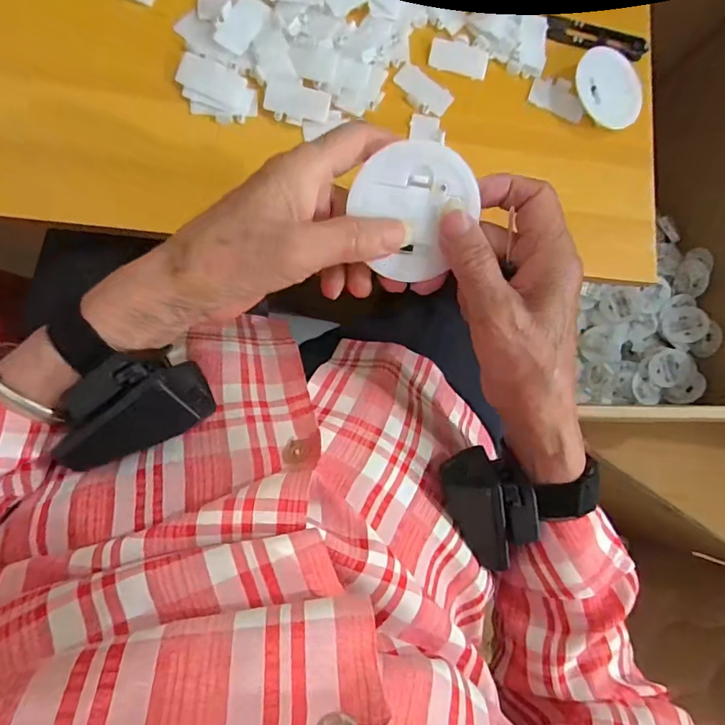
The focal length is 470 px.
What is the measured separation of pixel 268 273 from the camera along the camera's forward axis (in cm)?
20.5

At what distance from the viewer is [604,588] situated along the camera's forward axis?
25.6 centimetres

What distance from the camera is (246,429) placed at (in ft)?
0.774

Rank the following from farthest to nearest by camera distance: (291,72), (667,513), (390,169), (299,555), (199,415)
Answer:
(667,513)
(291,72)
(390,169)
(199,415)
(299,555)

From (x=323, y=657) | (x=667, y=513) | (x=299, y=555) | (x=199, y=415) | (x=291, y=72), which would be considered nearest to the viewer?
(x=323, y=657)

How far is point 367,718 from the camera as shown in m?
0.138

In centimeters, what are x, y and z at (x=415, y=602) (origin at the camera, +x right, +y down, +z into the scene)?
(2.4, 10.8, 21.1)

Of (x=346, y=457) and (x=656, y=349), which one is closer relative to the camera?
(x=346, y=457)

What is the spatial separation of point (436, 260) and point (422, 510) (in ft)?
0.431

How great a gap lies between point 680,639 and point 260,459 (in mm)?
772

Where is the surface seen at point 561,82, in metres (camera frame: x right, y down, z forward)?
(0.164, -0.231, 0.386)

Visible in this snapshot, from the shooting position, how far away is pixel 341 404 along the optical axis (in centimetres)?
26.0

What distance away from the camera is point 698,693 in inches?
25.10

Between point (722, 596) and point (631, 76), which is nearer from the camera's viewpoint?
point (631, 76)

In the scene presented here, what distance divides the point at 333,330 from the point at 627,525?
2.235 ft

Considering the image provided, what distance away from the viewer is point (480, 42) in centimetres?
37.9

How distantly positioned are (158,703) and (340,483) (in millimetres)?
116

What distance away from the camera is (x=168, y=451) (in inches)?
9.03

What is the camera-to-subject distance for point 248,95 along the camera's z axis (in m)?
0.345

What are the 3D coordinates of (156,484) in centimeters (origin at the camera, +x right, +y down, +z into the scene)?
(-9.6, 5.7, 21.9)

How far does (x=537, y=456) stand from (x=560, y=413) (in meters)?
0.028

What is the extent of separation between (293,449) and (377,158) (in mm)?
147
